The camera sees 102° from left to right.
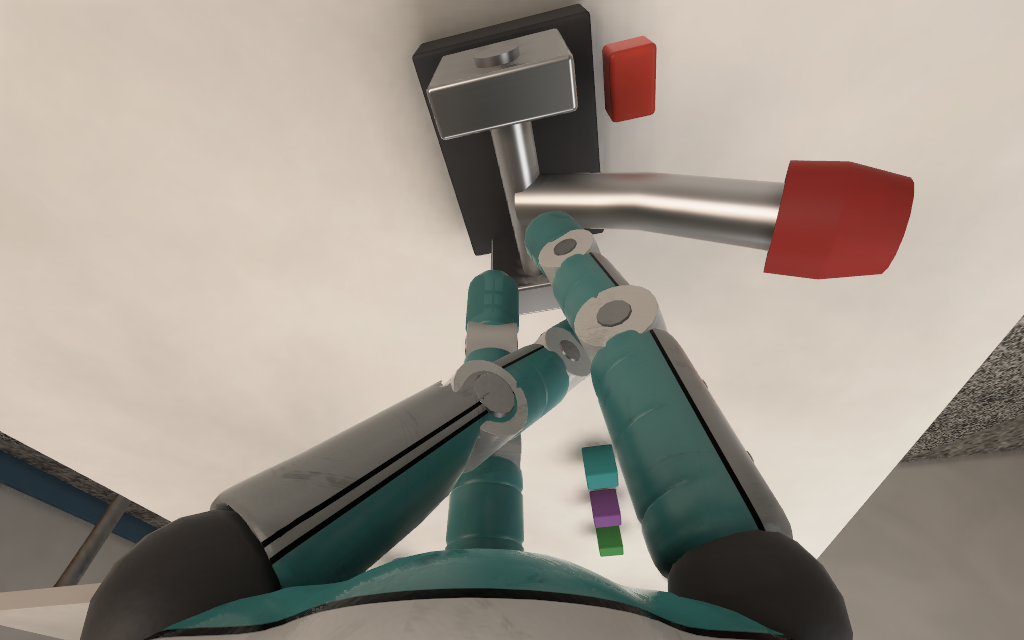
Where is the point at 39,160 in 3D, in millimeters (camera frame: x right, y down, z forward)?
(-273, -92, 242)

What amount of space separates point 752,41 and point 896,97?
3.64 inches

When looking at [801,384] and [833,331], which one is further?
[801,384]

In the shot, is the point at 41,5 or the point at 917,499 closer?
the point at 41,5

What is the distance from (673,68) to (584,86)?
0.057 meters

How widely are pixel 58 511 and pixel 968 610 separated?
409.1cm

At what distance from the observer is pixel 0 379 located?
1.222 ft

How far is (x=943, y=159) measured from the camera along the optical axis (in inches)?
9.89

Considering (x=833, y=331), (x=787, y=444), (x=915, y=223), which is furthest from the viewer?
(x=787, y=444)

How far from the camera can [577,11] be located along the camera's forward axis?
7.10 inches

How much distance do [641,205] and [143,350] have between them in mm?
412

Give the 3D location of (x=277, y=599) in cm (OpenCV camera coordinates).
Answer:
(-2.3, 2.8, 4.1)

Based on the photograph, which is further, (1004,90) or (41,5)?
(1004,90)

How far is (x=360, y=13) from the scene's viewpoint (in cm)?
19.8

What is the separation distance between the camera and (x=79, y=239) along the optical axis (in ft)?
0.912

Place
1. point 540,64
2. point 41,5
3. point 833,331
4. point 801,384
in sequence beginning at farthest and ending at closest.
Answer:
point 801,384 > point 833,331 > point 41,5 > point 540,64

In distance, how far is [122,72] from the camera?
21.3 centimetres

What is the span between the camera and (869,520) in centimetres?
195.7

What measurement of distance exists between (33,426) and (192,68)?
44.9 centimetres

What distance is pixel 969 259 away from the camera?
302 mm

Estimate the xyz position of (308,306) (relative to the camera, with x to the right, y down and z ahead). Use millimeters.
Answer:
(-156, -10, 321)

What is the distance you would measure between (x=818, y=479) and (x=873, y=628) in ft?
6.207

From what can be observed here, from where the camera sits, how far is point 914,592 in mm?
1743
